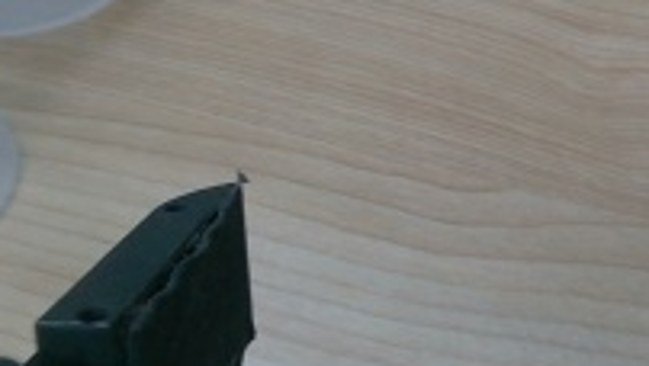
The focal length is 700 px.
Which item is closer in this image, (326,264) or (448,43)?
(326,264)

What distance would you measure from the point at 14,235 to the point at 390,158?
96mm

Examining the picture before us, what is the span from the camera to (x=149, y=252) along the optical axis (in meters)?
0.080

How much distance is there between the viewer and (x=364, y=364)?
0.504ft

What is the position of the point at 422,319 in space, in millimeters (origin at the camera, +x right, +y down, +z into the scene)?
(23, 31, 157)

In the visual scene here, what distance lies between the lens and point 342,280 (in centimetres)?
16.6

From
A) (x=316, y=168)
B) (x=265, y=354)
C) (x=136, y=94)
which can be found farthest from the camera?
(x=136, y=94)

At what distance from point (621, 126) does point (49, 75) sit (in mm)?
165

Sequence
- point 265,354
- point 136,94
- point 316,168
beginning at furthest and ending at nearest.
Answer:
1. point 136,94
2. point 316,168
3. point 265,354

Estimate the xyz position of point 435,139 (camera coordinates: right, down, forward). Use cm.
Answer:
(3.0, -1.2, 18.6)

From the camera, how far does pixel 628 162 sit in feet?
0.564

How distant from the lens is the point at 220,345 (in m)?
0.090

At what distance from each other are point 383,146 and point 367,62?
31mm

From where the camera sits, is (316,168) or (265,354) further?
(316,168)

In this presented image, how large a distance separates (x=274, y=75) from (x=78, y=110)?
0.055m

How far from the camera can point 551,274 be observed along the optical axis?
0.158 meters

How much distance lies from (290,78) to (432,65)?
4.1 centimetres

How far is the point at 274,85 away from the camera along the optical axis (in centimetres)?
20.5

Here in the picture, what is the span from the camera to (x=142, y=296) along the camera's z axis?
7.3cm

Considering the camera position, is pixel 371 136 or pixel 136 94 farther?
pixel 136 94

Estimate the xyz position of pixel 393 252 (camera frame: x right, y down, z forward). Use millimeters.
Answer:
(17, 17, 168)

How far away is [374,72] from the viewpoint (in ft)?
0.664

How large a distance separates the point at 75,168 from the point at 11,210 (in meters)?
0.018
